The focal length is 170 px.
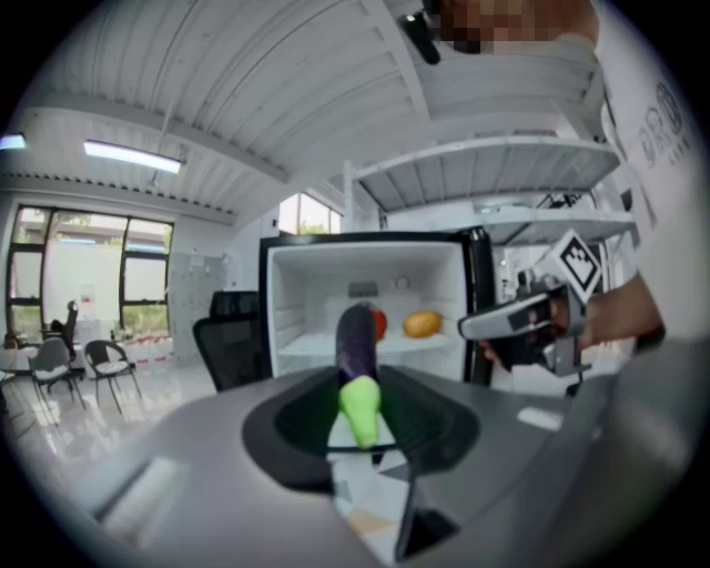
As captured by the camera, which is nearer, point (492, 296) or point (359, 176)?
point (492, 296)

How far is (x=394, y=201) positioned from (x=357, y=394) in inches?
55.67

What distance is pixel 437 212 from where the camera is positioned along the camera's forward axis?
11.094 feet

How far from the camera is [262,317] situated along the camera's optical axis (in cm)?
28.6

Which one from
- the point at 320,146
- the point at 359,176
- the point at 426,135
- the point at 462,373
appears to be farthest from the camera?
the point at 320,146

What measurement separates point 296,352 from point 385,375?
0.833 ft

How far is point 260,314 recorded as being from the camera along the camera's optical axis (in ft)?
0.943

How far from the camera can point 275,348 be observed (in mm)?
287

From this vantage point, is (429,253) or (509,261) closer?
(429,253)

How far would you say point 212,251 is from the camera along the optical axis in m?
2.598

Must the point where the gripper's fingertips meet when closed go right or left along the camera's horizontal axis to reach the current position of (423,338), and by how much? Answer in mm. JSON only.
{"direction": "right", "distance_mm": 137}

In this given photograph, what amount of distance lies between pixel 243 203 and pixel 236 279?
4.932 feet

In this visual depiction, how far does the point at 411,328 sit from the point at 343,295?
0.228m

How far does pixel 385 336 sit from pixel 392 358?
0.498 feet

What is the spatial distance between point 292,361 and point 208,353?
0.707 m

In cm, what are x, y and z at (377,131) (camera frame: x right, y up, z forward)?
(22.8, 162.3, 141.0)

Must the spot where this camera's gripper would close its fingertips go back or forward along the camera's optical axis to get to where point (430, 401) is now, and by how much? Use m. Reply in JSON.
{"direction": "back", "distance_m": 0.052}

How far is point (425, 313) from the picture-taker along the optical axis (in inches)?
13.86

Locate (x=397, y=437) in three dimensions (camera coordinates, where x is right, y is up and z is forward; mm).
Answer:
(24, -90, 76)

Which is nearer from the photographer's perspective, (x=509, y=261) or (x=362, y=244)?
(x=362, y=244)

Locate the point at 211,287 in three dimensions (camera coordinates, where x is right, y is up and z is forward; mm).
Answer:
(-2501, -71, 2365)

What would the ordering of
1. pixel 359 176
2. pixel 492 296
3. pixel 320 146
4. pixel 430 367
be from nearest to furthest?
pixel 492 296, pixel 430 367, pixel 359 176, pixel 320 146

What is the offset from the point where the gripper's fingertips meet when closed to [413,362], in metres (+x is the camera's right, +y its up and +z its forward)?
(0.170, -0.192, 0.371)

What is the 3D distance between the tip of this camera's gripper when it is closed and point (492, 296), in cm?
27.4

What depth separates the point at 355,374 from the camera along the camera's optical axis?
0.332ft

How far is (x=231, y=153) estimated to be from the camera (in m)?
1.357

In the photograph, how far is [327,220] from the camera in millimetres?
5761
